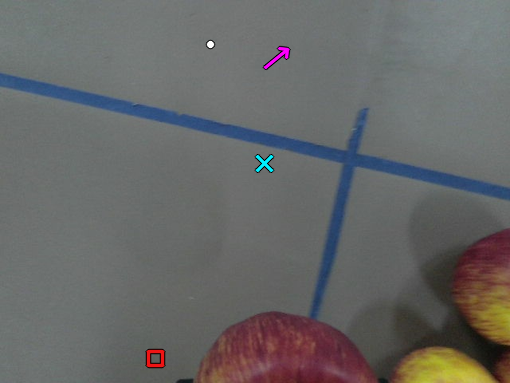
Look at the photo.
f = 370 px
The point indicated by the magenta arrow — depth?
About 27.9 centimetres from the camera.

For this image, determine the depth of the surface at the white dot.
Approximately 27.8 centimetres.

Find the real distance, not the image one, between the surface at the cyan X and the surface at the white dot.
I'd say 9.8 centimetres.

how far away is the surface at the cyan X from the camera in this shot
Estimated at 27.5 centimetres.

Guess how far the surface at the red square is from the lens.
It's roughly 27.7 centimetres from the lens.

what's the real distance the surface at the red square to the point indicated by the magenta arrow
Around 25.2 centimetres, point to point.

